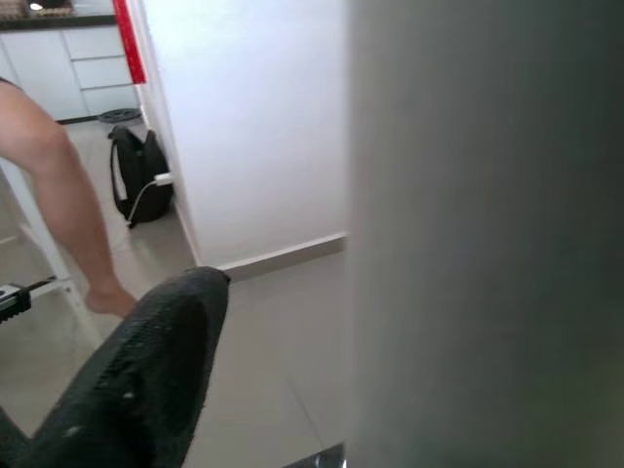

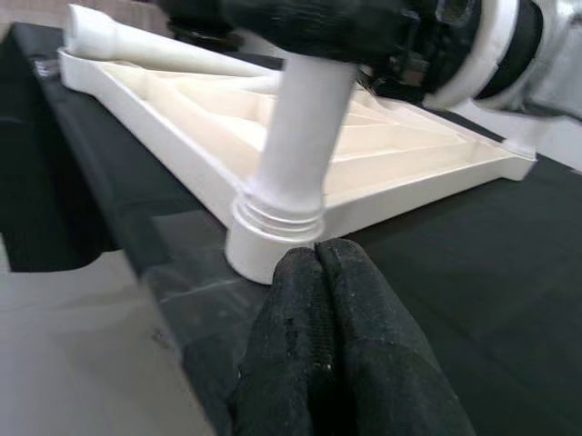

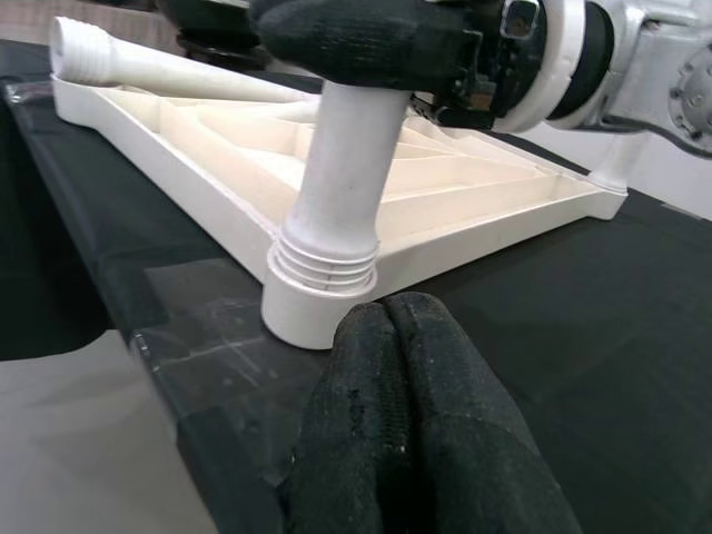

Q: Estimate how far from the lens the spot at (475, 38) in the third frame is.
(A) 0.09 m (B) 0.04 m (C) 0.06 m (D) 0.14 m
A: (D)
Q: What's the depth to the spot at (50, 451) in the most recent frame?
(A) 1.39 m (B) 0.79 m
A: (B)
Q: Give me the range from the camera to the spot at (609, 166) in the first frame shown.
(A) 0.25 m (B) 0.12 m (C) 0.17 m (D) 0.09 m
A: (D)
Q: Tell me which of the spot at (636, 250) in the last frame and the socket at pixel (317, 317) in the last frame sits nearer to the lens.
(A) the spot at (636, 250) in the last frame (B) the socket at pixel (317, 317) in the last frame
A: (B)
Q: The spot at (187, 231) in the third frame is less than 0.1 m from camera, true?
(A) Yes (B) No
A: (B)
